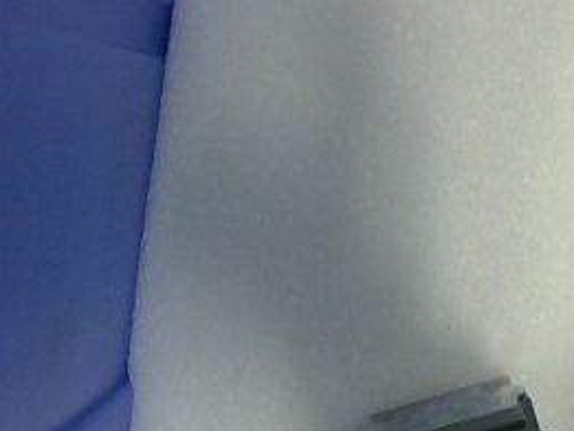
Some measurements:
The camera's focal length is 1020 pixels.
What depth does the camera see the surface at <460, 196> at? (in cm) It's 21.0 centimetres away.
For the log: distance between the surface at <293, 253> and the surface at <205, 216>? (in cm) Roughly 2.0 centimetres in a straight line.
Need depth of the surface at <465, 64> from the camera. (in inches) Looks like 8.2 inches.
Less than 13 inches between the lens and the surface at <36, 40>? yes
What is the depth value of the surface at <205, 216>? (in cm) I'd estimate 21.5 centimetres.
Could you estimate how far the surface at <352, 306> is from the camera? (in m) That's 0.214 metres.
